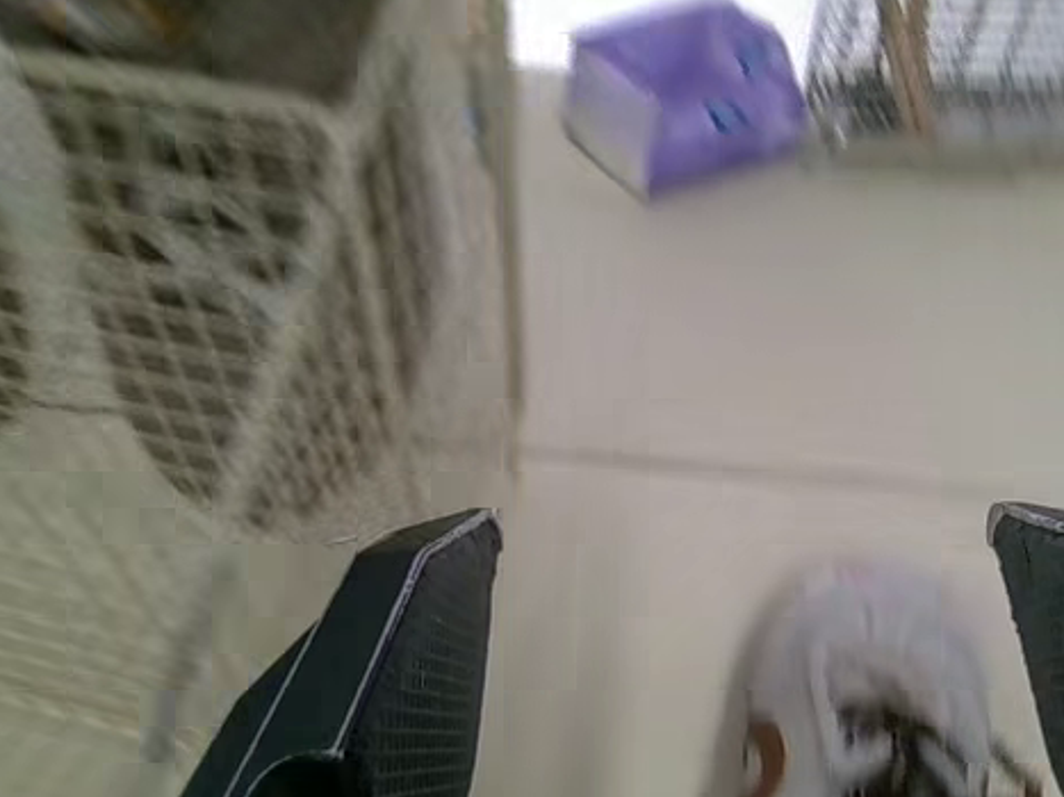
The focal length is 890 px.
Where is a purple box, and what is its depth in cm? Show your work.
Location: (737, 103)
Opposite edges: (569, 128), (788, 59)
Size in pixels = √((788 − 569)² + (128 − 59)²) = 230 px
Real size ≈ 14.1 cm
Depth = focal length × real size ÷ size in pixels = 890 × 14.1 ÷ 230 = 54.6 cm
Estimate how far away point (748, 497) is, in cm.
37.6
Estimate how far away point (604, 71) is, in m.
0.495
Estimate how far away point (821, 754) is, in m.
0.292
